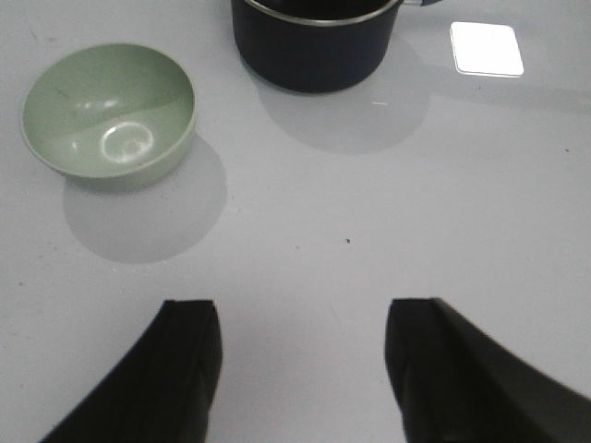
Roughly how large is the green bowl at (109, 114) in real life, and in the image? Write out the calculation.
Actual span ≈ 13.7 cm
Opposite edges: (29, 94), (193, 135)
Span in pixels = √((193 − 29)² + (135 − 94)²) = 169 px
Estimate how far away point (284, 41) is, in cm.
39.9
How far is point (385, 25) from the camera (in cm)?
40.9
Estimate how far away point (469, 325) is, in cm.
9.5
